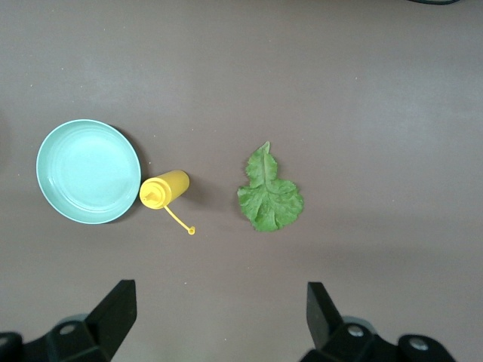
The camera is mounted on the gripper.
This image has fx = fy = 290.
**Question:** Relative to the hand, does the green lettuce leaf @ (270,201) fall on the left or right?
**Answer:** right

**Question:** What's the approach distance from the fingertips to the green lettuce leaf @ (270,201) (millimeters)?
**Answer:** 397 mm

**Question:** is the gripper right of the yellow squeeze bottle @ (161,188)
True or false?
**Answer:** true

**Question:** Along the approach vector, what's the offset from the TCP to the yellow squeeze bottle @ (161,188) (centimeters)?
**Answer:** 26.2 cm

